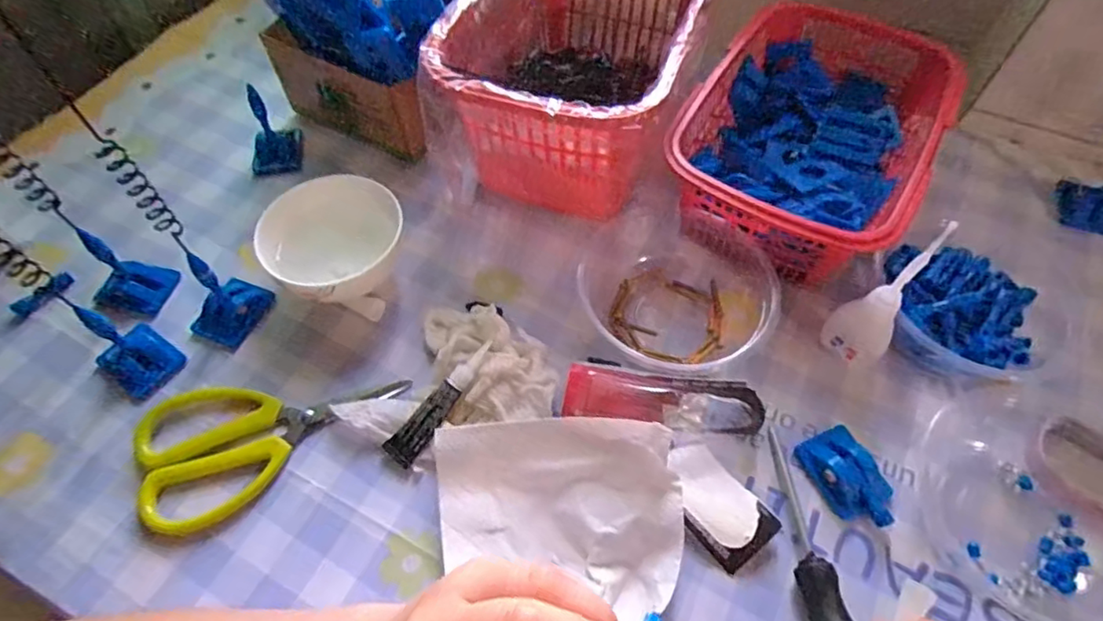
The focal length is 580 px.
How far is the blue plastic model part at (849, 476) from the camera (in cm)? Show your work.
Edge pixels: (817, 434), (884, 527)
True size across the view ≈ 6.3 cm
Size in the image = √((884 − 817)² + (527 − 434)²) = 115 px
Distance = focal length × true size ÷ size in the image = 580 × 6.3 ÷ 115 = 31.8 cm
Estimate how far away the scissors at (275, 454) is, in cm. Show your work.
Edge pixels: (155, 534), (404, 380)
True size across the view ≈ 16.8 cm
Size in the image = √((404 − 155)² + (534 − 380)²) = 293 px
Distance = focal length × true size ÷ size in the image = 580 × 16.8 ÷ 293 = 33.3 cm
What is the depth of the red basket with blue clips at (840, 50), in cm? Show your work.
Edge pixels: (906, 30), (783, 278)
True size across the view ≈ 19.6 cm
Size in the image = √((906 − 783)² + (278 − 30)²) = 277 px
Distance = focal length × true size ÷ size in the image = 580 × 19.6 ÷ 277 = 41.0 cm
